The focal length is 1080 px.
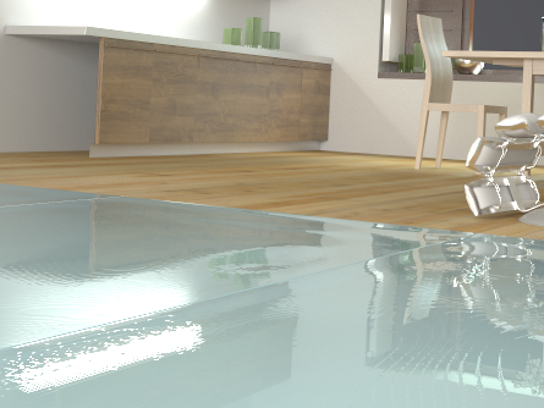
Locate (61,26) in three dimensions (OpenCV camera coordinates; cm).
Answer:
(-128, -108, 652)

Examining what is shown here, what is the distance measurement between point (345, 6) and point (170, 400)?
802 cm

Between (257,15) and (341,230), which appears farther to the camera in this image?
(257,15)

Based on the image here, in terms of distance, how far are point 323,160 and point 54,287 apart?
18.1 feet

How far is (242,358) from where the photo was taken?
168cm

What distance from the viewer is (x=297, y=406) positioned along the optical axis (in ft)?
4.70

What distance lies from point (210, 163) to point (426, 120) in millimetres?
1444

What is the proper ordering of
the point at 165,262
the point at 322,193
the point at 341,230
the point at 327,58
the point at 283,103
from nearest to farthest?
the point at 165,262
the point at 341,230
the point at 322,193
the point at 283,103
the point at 327,58

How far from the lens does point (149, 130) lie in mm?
7102

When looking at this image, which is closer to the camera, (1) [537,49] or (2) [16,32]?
(2) [16,32]

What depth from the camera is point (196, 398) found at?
145cm

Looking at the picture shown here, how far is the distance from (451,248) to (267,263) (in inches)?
26.9

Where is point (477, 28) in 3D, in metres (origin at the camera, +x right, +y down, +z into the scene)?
(1.73, -1.48, 9.05)

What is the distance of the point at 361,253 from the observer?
291 cm

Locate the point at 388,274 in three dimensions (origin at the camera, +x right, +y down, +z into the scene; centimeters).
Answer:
(27, 16, 258)

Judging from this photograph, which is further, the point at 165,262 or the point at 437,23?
the point at 437,23

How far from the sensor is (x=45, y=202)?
387 cm

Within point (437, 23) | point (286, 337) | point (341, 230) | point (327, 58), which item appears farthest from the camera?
point (327, 58)

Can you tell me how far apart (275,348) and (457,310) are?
53 centimetres

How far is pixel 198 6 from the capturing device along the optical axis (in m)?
8.57

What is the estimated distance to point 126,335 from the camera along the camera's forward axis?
1800 millimetres

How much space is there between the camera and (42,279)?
2.29 meters

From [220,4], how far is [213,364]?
24.5ft
